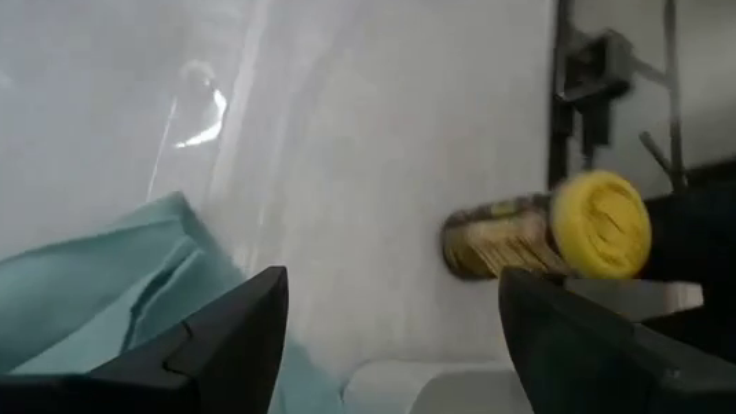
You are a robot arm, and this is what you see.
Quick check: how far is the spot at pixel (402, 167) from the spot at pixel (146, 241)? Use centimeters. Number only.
16.0

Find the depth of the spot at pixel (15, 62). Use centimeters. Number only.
21.1

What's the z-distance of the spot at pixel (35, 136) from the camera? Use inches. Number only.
8.3

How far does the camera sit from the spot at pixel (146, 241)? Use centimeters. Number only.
21.2

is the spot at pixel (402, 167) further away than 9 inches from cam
Yes.

